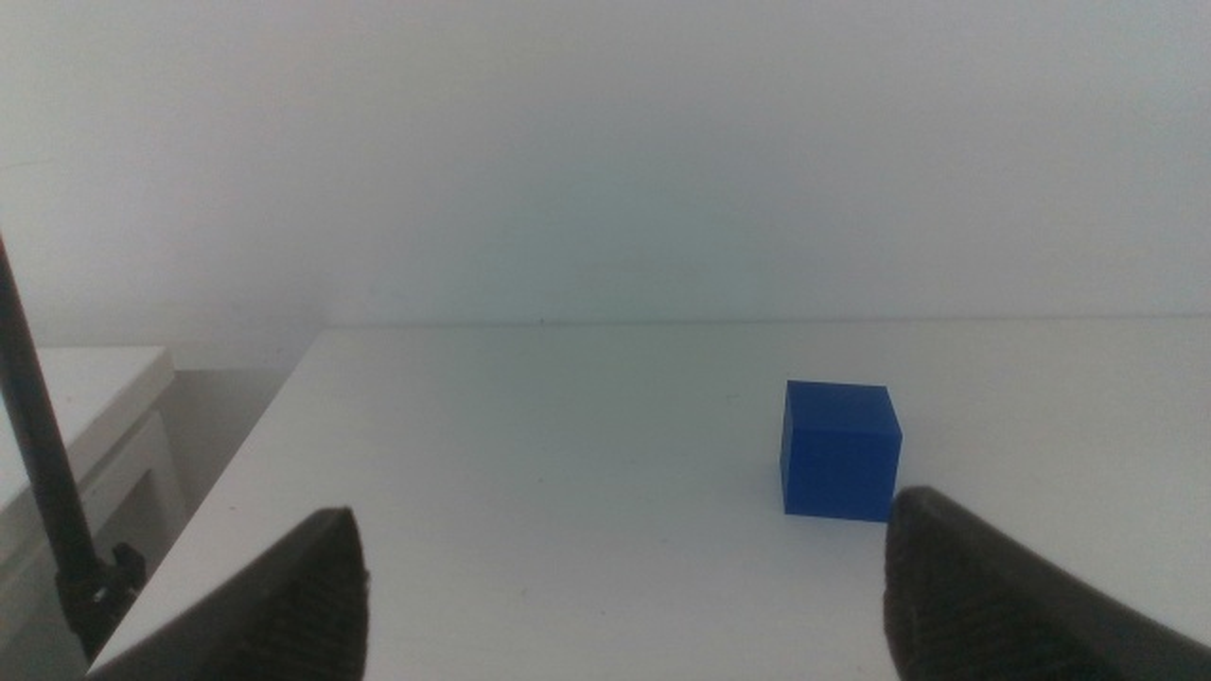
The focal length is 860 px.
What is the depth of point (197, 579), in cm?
39.7
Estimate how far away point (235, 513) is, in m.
0.444
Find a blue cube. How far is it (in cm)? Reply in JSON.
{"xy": [837, 449], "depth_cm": 41.0}
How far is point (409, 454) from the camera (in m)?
0.492
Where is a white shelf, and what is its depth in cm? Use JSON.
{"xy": [76, 405], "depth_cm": 54.1}
